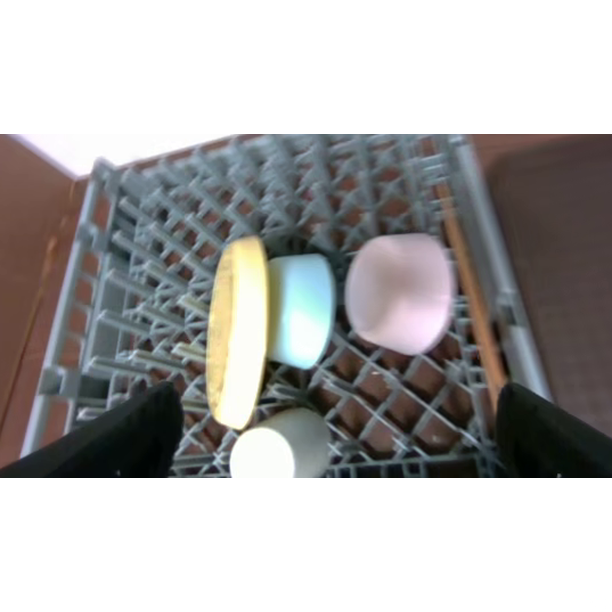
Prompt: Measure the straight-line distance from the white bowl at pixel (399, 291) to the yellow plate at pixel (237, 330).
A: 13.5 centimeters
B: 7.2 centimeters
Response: A

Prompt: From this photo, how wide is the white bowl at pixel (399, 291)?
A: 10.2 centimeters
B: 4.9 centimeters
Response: A

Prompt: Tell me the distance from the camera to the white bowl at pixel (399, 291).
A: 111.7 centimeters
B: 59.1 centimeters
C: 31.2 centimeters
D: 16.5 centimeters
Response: C

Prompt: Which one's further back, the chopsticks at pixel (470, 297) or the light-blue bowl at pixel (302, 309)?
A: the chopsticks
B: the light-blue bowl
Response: A

